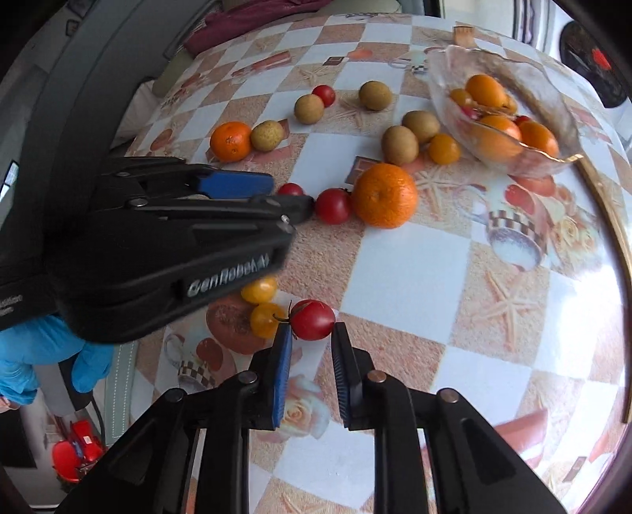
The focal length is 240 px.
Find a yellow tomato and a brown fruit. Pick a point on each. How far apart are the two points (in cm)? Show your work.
Yellow tomato: at (260, 291), depth ~ 14.0 cm
Brown fruit: at (376, 97), depth ~ 14.9 cm
Offset in the image plane ~ 16.6 cm
Depth offset = 14.9 - 14.0 = 0.9 cm
Total distance = sqrt(offset in the image plane**2 + depth offset**2) = sqrt(16.6**2 + 0.9**2) = 16.6 cm
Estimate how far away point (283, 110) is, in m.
0.20
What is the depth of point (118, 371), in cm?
16.0
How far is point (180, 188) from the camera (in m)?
0.12
